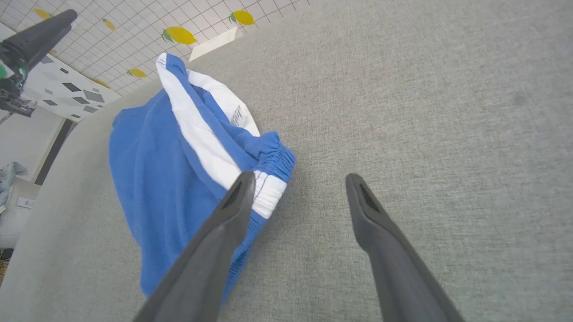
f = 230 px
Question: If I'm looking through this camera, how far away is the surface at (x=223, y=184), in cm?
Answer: approximately 15.3 cm

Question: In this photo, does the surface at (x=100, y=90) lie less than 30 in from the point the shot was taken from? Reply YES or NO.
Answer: NO

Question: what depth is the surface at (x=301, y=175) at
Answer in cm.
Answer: approximately 17.4 cm

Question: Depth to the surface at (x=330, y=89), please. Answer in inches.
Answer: approximately 7.7 in

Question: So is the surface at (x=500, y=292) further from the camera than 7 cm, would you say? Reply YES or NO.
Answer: YES

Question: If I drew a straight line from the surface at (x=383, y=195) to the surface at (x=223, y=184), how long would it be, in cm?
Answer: approximately 10.1 cm

